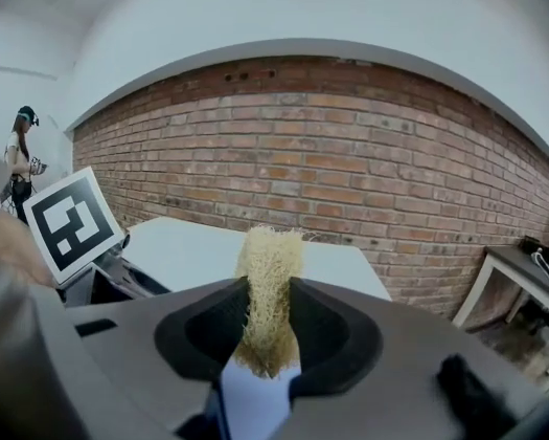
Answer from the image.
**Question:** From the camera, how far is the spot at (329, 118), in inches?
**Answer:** 19.5

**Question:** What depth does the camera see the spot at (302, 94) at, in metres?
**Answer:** 0.486

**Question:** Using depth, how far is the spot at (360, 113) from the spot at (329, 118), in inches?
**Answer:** 4.7

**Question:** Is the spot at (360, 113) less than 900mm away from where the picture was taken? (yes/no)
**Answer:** Yes

